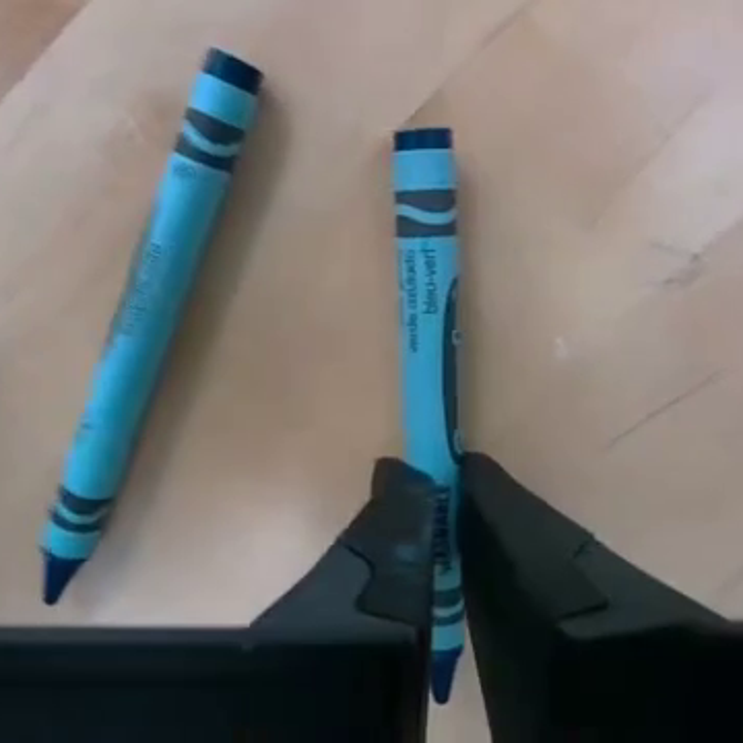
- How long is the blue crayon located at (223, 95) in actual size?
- About 3.2 inches.
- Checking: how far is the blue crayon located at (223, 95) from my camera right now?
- About 3.1 inches.
